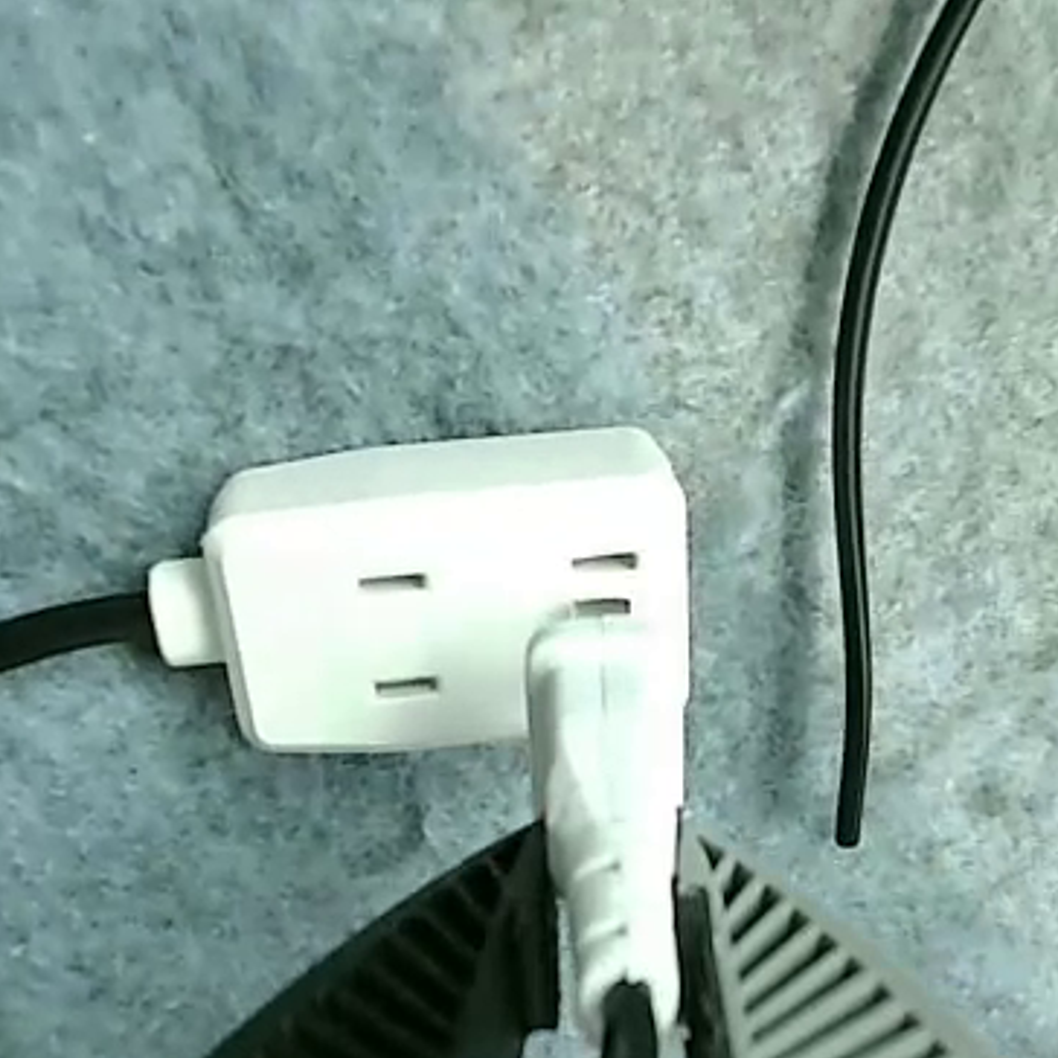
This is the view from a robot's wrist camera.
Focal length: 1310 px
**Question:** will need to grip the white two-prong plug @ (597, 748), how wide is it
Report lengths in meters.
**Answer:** 0.011 m

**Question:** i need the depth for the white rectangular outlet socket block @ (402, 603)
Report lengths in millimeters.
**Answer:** 136 mm

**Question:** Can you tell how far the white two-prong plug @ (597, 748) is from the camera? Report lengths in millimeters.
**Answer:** 117 mm

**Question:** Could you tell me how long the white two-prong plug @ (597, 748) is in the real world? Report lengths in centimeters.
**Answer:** 3.4 cm

